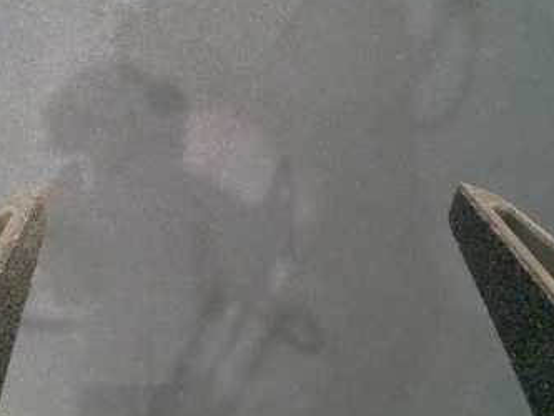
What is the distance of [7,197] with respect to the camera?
23.6 cm

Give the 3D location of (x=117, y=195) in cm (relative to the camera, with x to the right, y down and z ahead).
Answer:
(-7.6, -0.6, 25.0)

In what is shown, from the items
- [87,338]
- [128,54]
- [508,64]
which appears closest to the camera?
[128,54]

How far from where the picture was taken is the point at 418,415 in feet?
1.07

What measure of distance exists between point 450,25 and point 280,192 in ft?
0.37

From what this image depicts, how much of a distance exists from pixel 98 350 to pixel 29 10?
0.540ft

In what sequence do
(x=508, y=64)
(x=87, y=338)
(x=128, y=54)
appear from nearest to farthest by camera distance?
1. (x=128, y=54)
2. (x=87, y=338)
3. (x=508, y=64)

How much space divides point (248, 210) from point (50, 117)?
0.10 metres

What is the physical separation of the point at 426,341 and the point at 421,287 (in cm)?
3.4

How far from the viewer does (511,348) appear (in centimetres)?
10.8

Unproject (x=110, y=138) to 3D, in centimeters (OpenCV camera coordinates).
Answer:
(-7.7, -3.2, 24.4)

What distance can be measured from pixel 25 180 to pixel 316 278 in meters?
0.15

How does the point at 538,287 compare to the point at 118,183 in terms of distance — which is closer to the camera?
the point at 538,287

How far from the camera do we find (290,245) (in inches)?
11.00

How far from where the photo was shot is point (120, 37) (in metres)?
0.23

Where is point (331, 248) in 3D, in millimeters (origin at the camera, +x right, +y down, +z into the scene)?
(27, 21, 286)

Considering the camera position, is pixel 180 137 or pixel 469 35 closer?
pixel 180 137

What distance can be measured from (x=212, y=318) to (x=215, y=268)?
28 millimetres

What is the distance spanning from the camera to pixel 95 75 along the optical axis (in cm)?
23.6

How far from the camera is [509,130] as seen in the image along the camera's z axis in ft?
0.97

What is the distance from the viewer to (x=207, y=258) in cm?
26.9

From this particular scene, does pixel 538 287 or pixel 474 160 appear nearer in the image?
pixel 538 287

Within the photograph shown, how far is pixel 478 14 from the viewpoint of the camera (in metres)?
0.28
